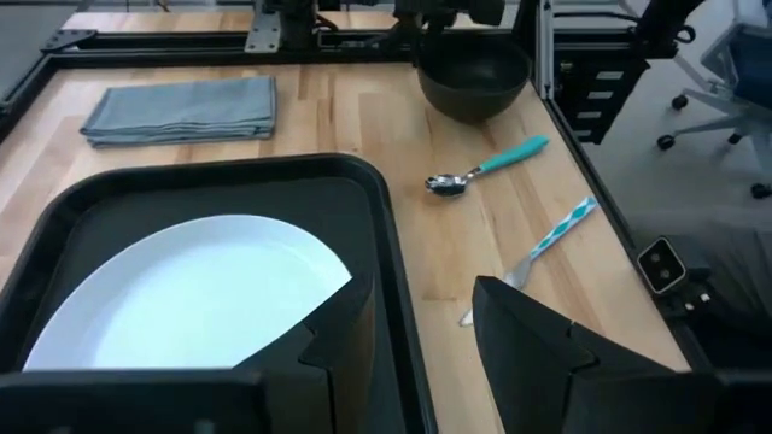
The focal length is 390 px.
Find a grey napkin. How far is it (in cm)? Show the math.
Location: (215, 110)
Opposite edges: (88, 118), (275, 106)
Span in pixels = sqrt((275 - 88)^2 + (118 - 106)^2) = 187 px
Actual span ≈ 23.5 cm
Distance from the camera = focal length * actual span / span in pixels = 390 * 23.5 / 187 = 49.0 cm
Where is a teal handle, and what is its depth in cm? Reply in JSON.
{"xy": [532, 146], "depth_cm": 49.9}
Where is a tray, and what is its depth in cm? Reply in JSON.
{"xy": [320, 192], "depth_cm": 45.0}
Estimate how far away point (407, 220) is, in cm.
43.1
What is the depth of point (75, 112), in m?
0.523
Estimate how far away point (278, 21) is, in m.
0.642
